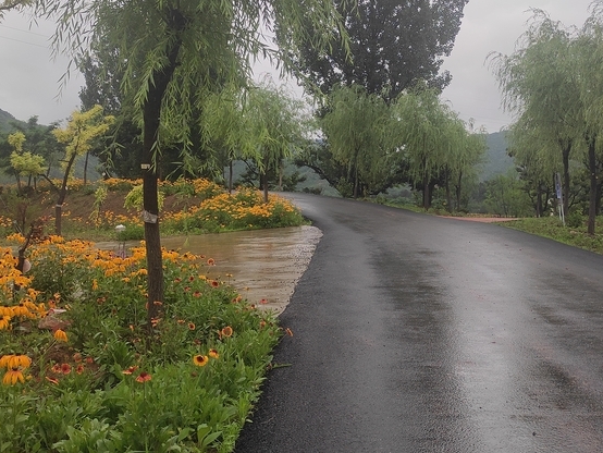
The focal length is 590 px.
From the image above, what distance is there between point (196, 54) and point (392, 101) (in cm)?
2812

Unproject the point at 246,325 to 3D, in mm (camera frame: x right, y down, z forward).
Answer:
(-538, 957, 5863)

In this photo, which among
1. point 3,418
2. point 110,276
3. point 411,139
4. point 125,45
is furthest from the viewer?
point 411,139

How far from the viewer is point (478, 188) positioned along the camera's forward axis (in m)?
72.8

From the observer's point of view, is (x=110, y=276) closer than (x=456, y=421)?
No

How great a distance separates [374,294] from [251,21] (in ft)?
14.5

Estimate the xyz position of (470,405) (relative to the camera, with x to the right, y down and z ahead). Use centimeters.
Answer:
(121, 127, 429)

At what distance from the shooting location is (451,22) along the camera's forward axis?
33743mm

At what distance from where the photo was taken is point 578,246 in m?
14.4

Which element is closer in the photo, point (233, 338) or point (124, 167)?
point (233, 338)

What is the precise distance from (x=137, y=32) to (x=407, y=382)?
355cm

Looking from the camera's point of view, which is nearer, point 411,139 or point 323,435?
point 323,435

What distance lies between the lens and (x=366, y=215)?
2174 cm

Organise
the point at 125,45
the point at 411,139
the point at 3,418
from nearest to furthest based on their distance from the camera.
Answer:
the point at 3,418, the point at 125,45, the point at 411,139

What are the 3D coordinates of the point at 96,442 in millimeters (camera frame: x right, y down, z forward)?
(-1070, 1121, 3160)

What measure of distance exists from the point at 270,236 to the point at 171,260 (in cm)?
848

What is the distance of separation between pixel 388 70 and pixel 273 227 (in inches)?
732

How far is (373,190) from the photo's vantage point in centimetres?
3563

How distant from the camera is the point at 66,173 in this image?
10127 mm

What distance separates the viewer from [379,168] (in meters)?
31.0

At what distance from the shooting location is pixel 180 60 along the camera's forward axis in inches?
189

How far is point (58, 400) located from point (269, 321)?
2.70m

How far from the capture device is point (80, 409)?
3.47m
